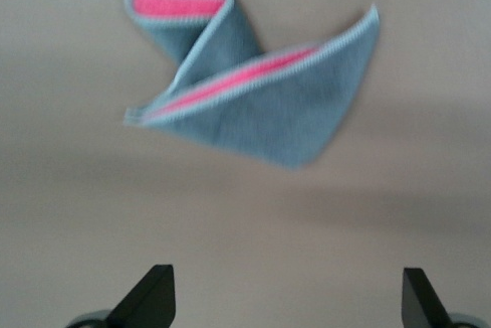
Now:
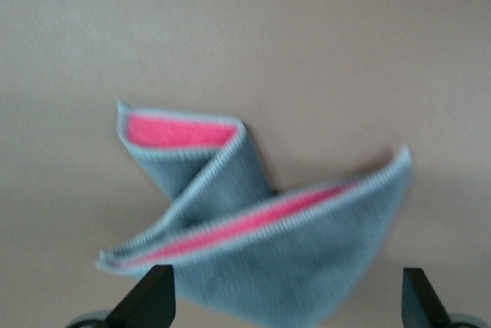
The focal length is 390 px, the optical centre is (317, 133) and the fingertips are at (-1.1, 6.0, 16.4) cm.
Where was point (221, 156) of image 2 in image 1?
[215, 21]
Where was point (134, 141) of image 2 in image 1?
[140, 13]
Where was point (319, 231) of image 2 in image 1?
[303, 80]
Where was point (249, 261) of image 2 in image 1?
[246, 106]
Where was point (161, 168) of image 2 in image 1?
[165, 36]
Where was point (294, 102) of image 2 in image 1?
out of view
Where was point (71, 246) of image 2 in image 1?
[101, 108]
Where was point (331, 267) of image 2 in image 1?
[315, 108]
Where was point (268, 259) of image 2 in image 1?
[262, 103]
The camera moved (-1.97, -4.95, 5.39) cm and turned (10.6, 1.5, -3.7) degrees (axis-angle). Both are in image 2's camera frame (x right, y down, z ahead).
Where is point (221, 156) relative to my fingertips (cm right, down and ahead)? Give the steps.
In image 1: (215, 21)
Lens distortion: small
Without the rotation = (215, 21) rotated by (-10.6, -1.5, 3.7) degrees = (213, 89)
Disparity in y = 89 - 156 = -67 px
Pixels from centre = 89 - 133 = -44 px
Depth = (focal length * move down - pixels from centre * move ahead) / disparity = (390 * (-4.95) - (-44) * 5.39) / (-67) = (-1930.5 - (-237.16)) / (-67) = -1693.34 / (-67) = 25.3 cm
Right of the camera = (x - centre x) * depth / focal length = (221 - 317) * 25.3 / 390 = -6.2 cm
Down from the camera = (y - centre y) * depth / focal length = (156 - 133) * 25.3 / 390 = 1.5 cm
From the fingertips = (right, down, depth) - fingertips = (-6.2, 1.5, 25.3) - (-1.1, 6.0, 16.4) = (-5.1, -4.5, 8.9) cm
Would closing now pinch that exact spot? no
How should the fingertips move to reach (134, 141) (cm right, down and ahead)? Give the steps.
In image 1: (140, 13)
Lens distortion: small
Without the rotation = (140, 13) rotated by (-10.6, -1.5, 3.7) degrees = (141, 77)
Disparity in y = 77 - 141 = -64 px
Pixels from centre = 77 - 133 = -56 px
Depth = (focal length * move down - pixels from centre * move ahead) / disparity = (390 * (-4.95) - (-56) * 5.39) / (-64) = (-1930.5 - (-301.84)) / (-64) = -1628.66 / (-64) = 25.4 cm
Right of the camera = (x - centre x) * depth / focal length = (134 - 317) * 25.4 / 390 = -11.9 cm
Down from the camera = (y - centre y) * depth / focal length = (141 - 133) * 25.4 / 390 = 0.5 cm
From the fingertips = (right, down, depth) - fingertips = (-11.9, 0.5, 25.4) - (-1.1, 6.0, 16.4) = (-10.8, -5.5, 9.0) cm
Would closing now pinch that exact spot? no
